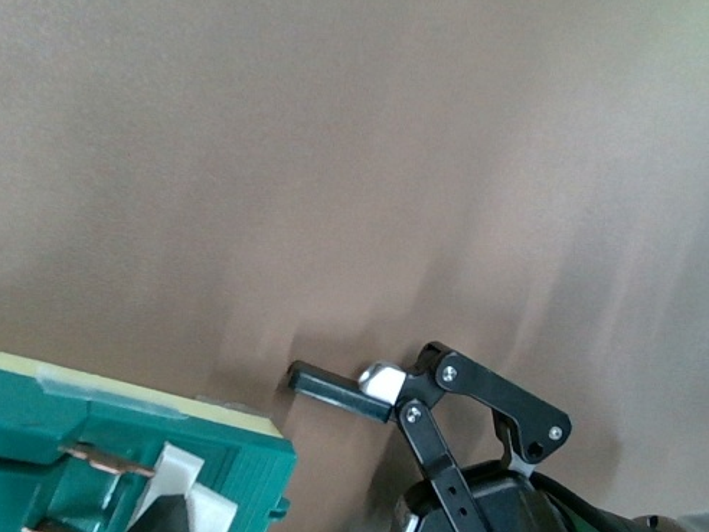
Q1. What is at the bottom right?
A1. It is a black jointed robot gripper with metal screws.

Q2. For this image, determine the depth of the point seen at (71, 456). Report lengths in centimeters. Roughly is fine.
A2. Depth: 14 cm.

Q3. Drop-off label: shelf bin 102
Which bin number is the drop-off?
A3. The drop-off is shelf bin 102.

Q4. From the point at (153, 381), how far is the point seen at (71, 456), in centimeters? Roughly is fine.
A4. approx 5 cm

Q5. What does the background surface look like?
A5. a plain, slightly shiny brownish-grey surface

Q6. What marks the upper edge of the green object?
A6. a pale yellow strip

